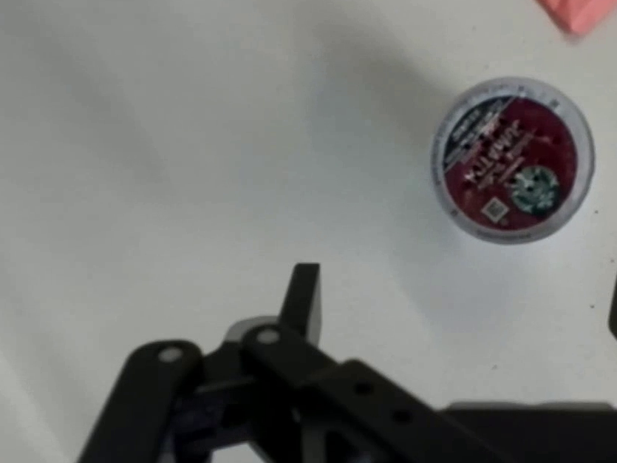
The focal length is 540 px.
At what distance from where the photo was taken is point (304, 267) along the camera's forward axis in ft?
0.513

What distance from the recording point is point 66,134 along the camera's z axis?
0.807 ft

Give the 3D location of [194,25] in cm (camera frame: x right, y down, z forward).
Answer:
(-4.6, -8.5, 23.0)

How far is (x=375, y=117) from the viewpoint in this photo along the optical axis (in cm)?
21.5

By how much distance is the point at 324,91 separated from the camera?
0.717 ft

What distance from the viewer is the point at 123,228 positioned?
9.53 inches

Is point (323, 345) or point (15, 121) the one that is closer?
point (323, 345)

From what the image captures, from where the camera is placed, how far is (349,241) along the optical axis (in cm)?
22.0

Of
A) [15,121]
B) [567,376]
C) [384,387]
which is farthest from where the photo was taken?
[15,121]

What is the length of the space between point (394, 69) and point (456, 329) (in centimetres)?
10.6

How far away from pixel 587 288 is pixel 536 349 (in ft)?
0.102

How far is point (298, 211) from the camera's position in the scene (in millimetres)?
224

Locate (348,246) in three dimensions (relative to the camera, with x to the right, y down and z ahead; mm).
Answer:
(17, 6, 220)

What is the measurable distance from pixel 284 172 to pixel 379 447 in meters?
0.157

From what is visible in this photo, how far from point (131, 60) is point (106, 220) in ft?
0.225

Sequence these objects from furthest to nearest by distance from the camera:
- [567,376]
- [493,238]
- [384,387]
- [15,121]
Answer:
[15,121] → [567,376] → [493,238] → [384,387]

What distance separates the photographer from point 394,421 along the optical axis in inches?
3.32

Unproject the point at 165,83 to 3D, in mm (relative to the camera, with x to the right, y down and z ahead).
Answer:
(-59, -62, 234)

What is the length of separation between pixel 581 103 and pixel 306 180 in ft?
0.363

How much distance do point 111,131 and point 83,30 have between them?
0.144 feet

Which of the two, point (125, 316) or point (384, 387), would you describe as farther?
point (125, 316)

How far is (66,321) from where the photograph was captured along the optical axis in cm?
25.1

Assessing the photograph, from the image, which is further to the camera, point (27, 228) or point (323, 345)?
point (27, 228)
